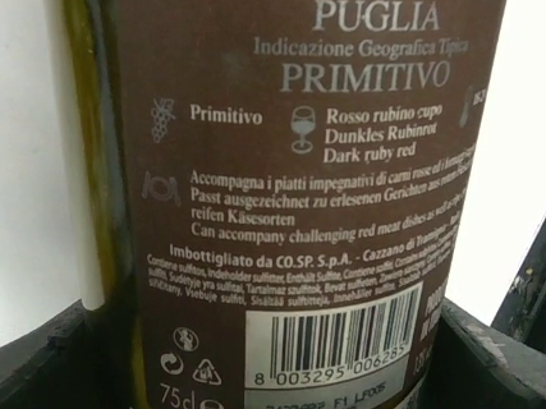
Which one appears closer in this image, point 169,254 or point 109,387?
point 169,254

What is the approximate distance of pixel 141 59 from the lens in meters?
0.068

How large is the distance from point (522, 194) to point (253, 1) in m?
0.152

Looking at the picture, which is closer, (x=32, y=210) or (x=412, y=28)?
(x=412, y=28)

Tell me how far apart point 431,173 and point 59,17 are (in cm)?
5.5

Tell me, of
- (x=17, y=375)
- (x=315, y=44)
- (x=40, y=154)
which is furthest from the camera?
(x=40, y=154)

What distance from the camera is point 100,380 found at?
0.105 m

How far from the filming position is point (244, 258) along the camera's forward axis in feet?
0.241

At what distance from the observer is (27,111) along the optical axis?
0.582ft

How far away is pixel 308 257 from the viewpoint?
0.074 meters

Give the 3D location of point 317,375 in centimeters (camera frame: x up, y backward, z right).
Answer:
(-2.5, -8.1, 0.7)

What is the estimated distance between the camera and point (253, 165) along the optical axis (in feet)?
0.226

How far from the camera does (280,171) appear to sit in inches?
2.72

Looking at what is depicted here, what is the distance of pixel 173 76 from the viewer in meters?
0.067

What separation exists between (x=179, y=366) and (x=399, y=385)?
0.122 ft

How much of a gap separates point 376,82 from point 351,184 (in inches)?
0.51

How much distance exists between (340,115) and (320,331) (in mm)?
31

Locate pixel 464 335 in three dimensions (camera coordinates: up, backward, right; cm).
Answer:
(-2.5, -10.3, 3.6)

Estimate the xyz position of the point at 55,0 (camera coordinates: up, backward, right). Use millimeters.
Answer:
(28, -75, -30)

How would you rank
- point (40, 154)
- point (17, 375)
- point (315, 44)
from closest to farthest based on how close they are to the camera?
point (315, 44)
point (17, 375)
point (40, 154)

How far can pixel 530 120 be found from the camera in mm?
182

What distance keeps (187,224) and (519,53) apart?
14.8 cm
